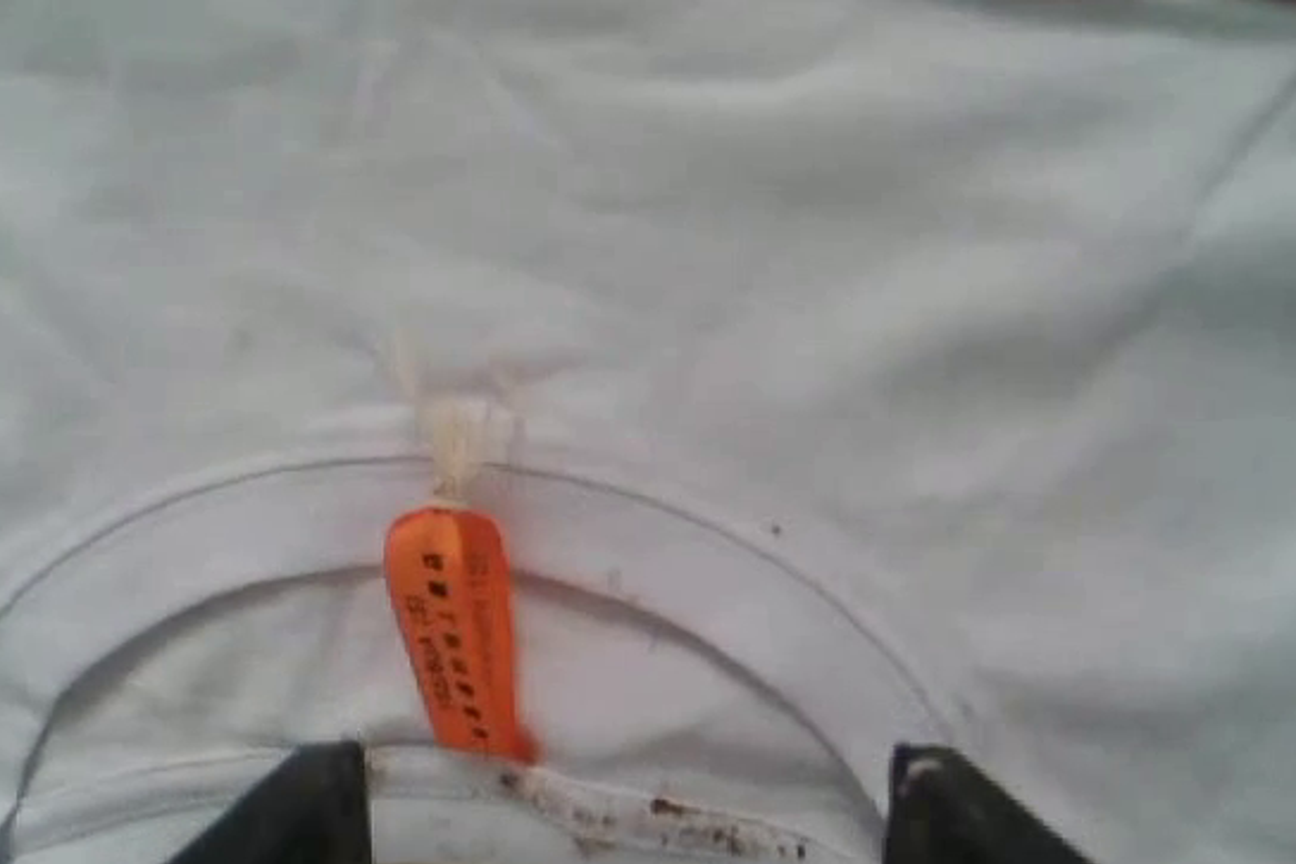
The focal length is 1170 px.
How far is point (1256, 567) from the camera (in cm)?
19.3
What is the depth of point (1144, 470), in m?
0.190
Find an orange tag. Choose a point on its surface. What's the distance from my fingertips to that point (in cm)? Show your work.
Where the fingertips would meet: at (636, 828), depth ≈ 12.0 cm
Orange tag: at (446, 560), depth ≈ 18.9 cm
Forward = object depth − fingertip depth = 18.9 − 12.0 = 6.9 cm
Right of the fingertips ≈ -3.0 cm
Down from the fingertips ≈ -2.5 cm
Distance = √(forward² + right² + down²) = √(6.9² + (-3.0)² + (-2.5)²) = 7.9 cm
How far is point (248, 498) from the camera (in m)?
0.213
